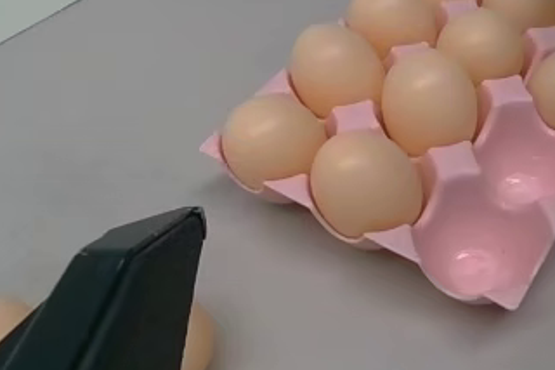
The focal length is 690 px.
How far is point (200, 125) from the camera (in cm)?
31.4
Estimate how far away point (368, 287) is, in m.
0.25
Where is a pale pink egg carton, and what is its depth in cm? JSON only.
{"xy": [502, 190], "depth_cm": 27.8}
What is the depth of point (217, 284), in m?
0.25
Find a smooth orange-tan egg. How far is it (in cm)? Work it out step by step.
Location: (368, 190)
Opposite edges: (312, 195), (416, 168)
Size in the image = √((416 - 312)² + (195 - 168)²) = 107 px
Actual size ≈ 3.9 cm
Depth = focal length × actual size / size in the image = 690 × 3.9 / 107 = 25.1 cm
